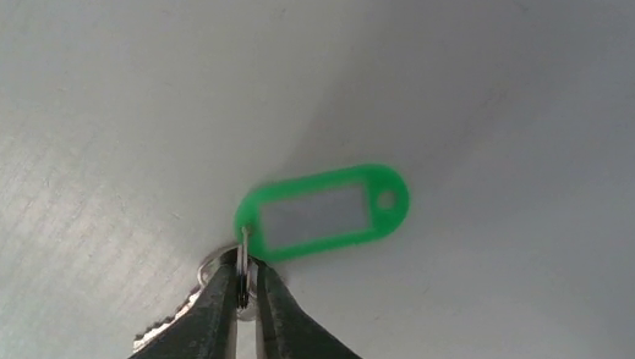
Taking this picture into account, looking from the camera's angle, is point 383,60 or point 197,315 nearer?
point 197,315

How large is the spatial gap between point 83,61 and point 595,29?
128mm

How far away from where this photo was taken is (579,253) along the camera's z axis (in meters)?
0.17

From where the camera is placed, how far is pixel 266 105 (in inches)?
5.40

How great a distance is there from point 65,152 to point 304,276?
0.247 feet

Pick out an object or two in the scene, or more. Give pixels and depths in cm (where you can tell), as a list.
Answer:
- toothed metal blade (160, 322)
- green key (322, 211): 14.8 cm

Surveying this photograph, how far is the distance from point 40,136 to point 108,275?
0.04 m

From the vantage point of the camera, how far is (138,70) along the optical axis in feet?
0.42

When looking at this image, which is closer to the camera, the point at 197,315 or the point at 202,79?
the point at 197,315

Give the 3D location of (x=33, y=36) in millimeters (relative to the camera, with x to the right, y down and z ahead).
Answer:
(-69, -35, 123)

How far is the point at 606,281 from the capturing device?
170 mm

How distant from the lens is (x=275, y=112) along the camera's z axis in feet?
0.45

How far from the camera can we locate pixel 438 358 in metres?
0.17

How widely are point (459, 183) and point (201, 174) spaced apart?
0.234 ft

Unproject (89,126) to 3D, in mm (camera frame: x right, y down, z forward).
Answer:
(-59, -14, 132)

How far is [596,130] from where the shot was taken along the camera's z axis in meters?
0.15

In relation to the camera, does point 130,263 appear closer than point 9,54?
No

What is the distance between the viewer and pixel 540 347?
0.17 meters
